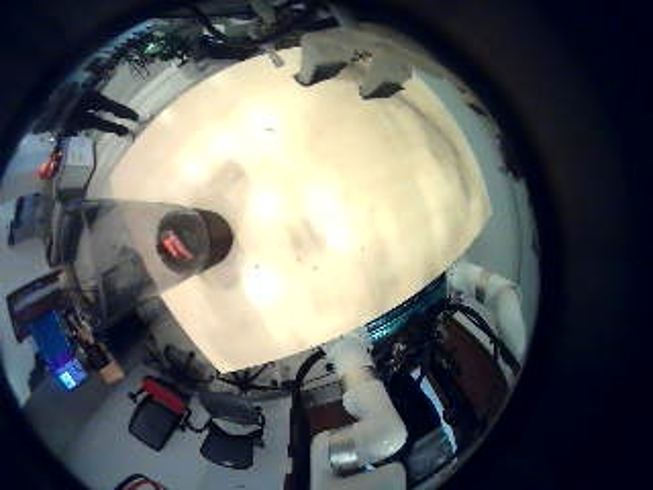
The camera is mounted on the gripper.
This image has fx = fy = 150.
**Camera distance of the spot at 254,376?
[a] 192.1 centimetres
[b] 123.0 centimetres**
b

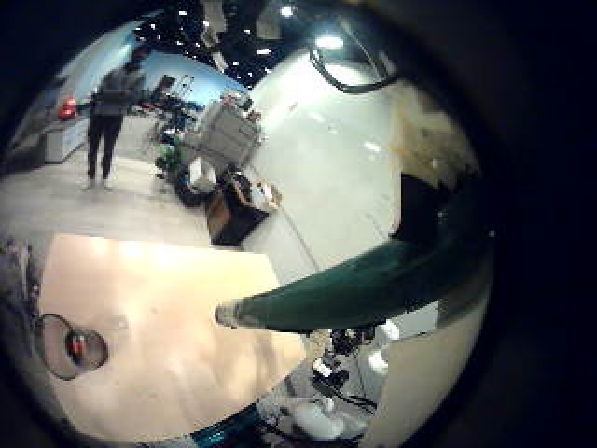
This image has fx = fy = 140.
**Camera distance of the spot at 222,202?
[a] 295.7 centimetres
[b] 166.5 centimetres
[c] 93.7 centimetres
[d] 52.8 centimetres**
b

